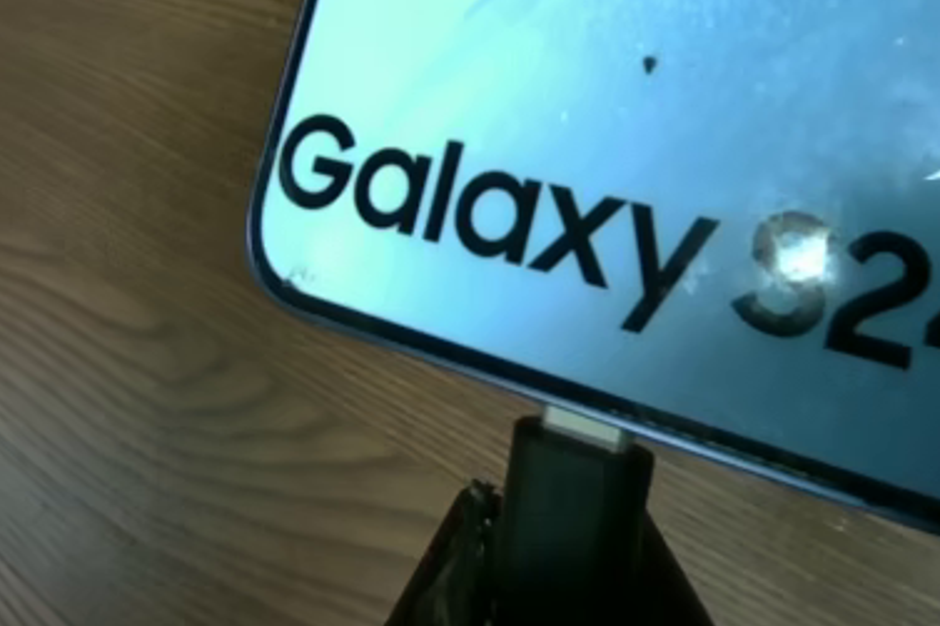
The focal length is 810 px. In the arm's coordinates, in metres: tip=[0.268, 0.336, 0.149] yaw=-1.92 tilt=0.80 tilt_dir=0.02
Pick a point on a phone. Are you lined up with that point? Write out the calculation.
Phone: at (759, 133)
Where the gripper would land, going straight down: (766, 504)
Error right in the picture ≈ 0.028 m
Error up in the picture ≈ 0.031 m
Picture right, in the arm's axes = (cos(yaw), sin(yaw)) = (cos(-1.92), sin(-1.92)) = (-0.342, -0.940)
Picture up, in the arm's axes = (-sin(yaw), cos(yaw)) = (0.940, -0.342)
Move = error right · picture right + error up · picture up = 0.028 · (-0.342, -0.940) + 0.031 · (0.940, -0.342) = (0.020, -0.037) m
New position = tip + move = (0.268, 0.336) + (0.020, -0.037) = (0.288, 0.299) m
Distance to move = √(0.020² + (-0.037)²) = 0.042 m
Lined up (within 0.02 m)? 0.042 ≥ 0.02, so no
